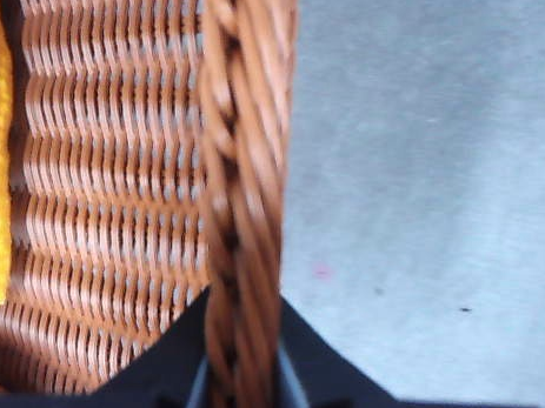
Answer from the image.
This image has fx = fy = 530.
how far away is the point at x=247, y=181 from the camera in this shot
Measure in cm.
About 9.0 centimeters.
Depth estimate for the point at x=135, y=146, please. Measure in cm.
About 18.1 centimeters.
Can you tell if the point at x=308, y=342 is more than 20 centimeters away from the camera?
No.
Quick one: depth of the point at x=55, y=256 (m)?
About 0.200 meters.
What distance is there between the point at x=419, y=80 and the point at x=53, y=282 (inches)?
About 9.4 inches.
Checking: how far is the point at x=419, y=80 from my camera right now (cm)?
About 32.7 centimeters.
